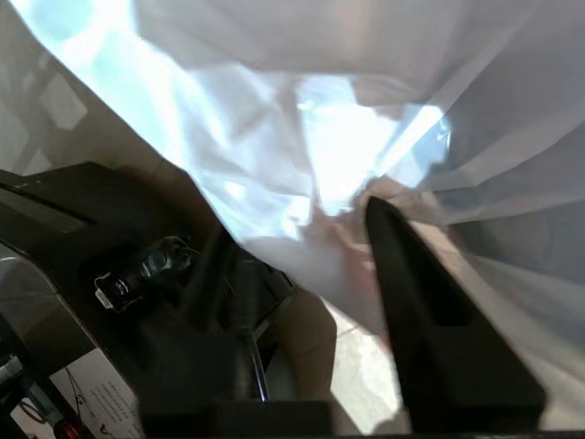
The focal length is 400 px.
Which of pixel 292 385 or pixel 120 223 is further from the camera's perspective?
pixel 292 385

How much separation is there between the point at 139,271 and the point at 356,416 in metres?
0.390

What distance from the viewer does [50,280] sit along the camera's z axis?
0.246 m

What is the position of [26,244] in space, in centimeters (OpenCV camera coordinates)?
(-17.1, 1.6, 25.1)

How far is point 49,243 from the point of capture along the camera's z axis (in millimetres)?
258

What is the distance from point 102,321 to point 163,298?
0.150 feet

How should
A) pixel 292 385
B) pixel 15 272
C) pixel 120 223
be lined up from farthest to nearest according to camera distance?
1. pixel 292 385
2. pixel 120 223
3. pixel 15 272

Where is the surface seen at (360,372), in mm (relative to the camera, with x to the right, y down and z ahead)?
(83, 188, 494)

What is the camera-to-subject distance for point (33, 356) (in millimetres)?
295

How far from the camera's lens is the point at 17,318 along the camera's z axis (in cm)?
28.2

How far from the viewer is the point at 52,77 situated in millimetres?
527

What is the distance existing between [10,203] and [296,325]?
33.5 centimetres

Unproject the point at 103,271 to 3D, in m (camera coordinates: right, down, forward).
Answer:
(-0.131, 0.036, 0.272)

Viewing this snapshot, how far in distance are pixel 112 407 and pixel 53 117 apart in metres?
0.450

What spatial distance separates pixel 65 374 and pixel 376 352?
0.330 meters

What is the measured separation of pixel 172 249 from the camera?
0.258 metres

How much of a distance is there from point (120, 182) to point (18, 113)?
25.4cm

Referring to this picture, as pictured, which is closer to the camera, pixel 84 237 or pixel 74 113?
pixel 84 237

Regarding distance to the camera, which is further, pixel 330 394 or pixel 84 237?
pixel 330 394

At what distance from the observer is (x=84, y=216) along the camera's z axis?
29.2cm

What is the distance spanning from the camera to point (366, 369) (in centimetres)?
48.9

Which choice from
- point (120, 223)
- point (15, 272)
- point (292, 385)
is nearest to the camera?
point (15, 272)

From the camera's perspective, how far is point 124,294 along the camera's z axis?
0.865ft
